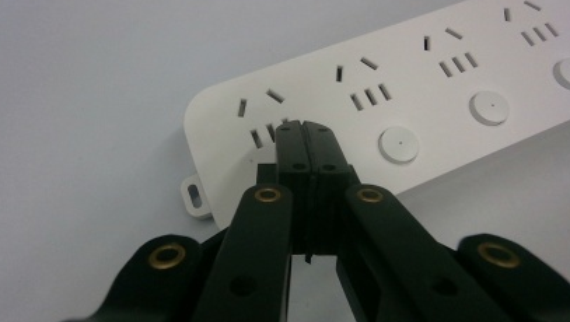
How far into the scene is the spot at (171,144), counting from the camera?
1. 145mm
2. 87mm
1
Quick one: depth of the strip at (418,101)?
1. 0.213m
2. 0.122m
2
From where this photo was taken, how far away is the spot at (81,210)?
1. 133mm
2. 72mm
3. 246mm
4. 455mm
1
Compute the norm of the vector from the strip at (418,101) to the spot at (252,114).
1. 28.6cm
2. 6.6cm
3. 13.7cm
2
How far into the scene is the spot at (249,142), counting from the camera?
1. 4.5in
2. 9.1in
1
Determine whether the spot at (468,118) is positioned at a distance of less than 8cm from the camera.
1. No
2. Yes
1
